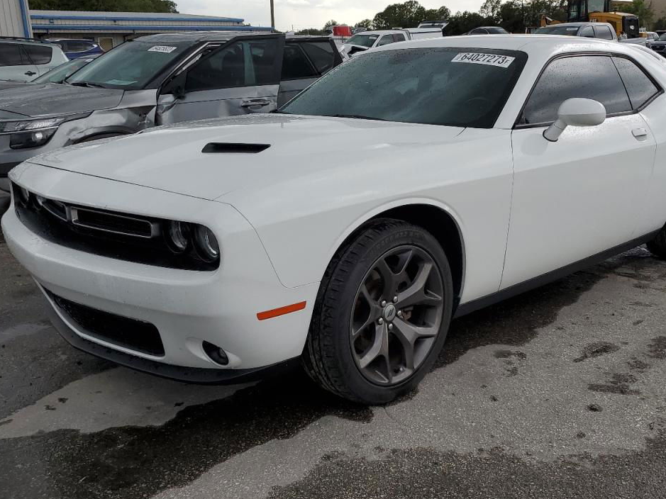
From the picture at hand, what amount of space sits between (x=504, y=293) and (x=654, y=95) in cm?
181

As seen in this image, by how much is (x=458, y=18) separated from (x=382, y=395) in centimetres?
6587

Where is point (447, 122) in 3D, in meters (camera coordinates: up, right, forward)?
(0.58, 0.53, 3.29)

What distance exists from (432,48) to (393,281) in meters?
1.66

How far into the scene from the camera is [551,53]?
356 centimetres

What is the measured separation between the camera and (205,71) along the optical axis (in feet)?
21.9

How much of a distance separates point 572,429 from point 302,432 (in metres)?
1.03

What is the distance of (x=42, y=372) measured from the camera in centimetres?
336

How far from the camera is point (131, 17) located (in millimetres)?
41281

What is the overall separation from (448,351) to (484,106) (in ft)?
3.86

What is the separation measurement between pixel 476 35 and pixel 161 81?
3492 millimetres

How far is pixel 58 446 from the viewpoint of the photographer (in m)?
2.72

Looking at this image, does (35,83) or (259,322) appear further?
(35,83)

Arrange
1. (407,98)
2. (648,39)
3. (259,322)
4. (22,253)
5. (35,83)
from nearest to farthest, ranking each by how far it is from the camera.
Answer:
(259,322), (22,253), (407,98), (35,83), (648,39)

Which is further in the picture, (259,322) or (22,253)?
(22,253)

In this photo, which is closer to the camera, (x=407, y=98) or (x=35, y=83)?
(x=407, y=98)

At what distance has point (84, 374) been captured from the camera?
10.9 ft

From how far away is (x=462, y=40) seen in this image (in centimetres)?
394

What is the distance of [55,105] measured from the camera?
6221mm

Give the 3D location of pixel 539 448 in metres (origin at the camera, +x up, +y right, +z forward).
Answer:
(-0.72, 0.75, 2.59)

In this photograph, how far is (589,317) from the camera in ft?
12.8

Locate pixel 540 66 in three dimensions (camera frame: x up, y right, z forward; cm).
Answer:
(89, 101, 346)

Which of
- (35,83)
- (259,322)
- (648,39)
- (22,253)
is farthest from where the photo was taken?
(648,39)
